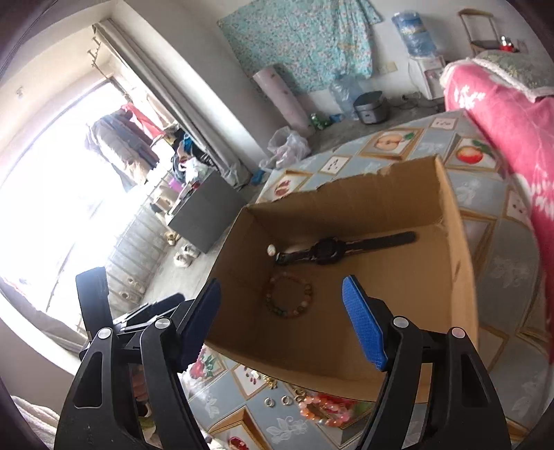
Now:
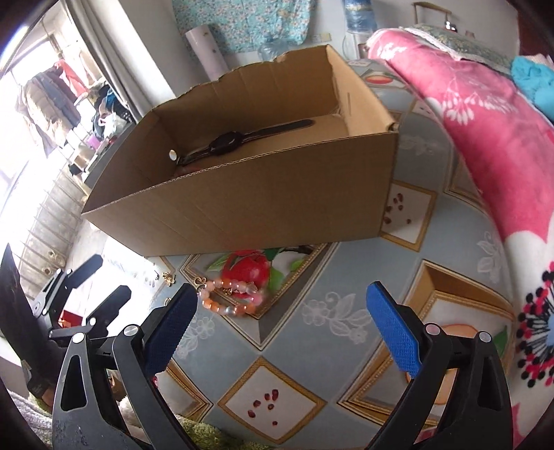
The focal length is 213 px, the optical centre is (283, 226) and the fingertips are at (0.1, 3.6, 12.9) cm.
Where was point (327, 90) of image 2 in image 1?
[432, 203]
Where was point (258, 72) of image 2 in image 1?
[360, 186]
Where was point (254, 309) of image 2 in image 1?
[341, 423]
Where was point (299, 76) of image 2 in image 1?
[403, 189]
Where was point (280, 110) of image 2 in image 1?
[382, 219]
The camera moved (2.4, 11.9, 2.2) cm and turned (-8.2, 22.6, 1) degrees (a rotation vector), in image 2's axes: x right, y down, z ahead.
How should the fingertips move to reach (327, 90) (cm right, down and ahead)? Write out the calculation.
In image 1: (432, 203)
Lens distortion: too large to triangulate
Depth ≈ 25.2 cm
Right of the camera ≈ 6.3 cm
Down from the camera ≈ -19.3 cm
Offset = (right, down, depth) - fingertips = (6.3, -19.3, 25.2) - (0.1, 3.6, 12.9) = (6.2, -22.9, 12.3) cm
Is that point where the fingertips would close? no
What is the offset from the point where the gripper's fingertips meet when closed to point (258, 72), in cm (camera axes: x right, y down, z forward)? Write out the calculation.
In image 1: (360, 186)
Lens distortion: too large to triangulate
Depth ≈ 23.3 cm
Right of the camera ≈ -3.4 cm
Down from the camera ≈ -21.0 cm
Offset = (right, down, depth) - fingertips = (-3.4, -21.0, 23.3) - (0.1, 3.6, 12.9) = (-3.5, -24.6, 10.4) cm
Is that point where the fingertips would close? no
